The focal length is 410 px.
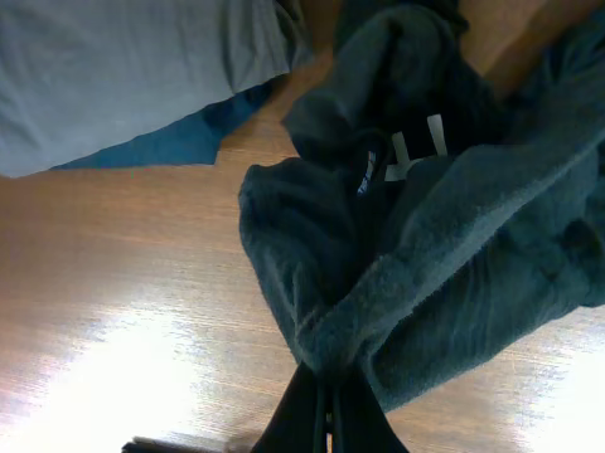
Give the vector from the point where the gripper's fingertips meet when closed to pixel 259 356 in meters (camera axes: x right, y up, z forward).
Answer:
(-0.047, -0.090, 0.299)

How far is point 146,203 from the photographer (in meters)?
0.402

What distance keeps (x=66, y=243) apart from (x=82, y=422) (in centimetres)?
19.3

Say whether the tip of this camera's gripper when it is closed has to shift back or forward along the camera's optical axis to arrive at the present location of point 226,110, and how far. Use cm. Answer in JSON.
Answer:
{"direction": "forward", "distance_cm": 24.0}

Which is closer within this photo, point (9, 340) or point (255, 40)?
point (255, 40)

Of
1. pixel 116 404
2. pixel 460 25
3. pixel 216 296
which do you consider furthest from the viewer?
pixel 116 404

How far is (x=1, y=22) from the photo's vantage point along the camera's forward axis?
312 mm

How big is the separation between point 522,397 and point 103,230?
0.419m

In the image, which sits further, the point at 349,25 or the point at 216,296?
the point at 216,296

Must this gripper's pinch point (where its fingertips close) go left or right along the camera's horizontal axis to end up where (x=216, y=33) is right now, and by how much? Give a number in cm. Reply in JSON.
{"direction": "left", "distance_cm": 6.4}

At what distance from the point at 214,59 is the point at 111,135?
0.332 ft

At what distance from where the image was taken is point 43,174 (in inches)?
16.70

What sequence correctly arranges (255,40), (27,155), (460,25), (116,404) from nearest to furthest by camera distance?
(255,40) → (460,25) → (27,155) → (116,404)

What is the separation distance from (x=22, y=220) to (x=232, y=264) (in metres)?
0.229

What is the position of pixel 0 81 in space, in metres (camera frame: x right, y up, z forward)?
(-0.223, 0.108, 0.320)

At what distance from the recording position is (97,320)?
430 millimetres

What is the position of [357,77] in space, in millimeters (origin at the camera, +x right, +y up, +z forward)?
(40, 107, 291)

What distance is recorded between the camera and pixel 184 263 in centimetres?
40.0

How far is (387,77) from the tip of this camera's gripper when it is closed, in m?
0.257

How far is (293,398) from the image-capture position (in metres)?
0.070

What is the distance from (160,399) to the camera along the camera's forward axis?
0.424 meters

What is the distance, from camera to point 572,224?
11.83 inches

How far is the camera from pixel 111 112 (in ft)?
1.010

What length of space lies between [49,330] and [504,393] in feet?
1.488

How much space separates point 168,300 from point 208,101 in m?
0.204

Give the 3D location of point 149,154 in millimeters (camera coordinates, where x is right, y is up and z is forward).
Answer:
(-125, 60, 346)

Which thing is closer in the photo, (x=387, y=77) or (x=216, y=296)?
(x=387, y=77)
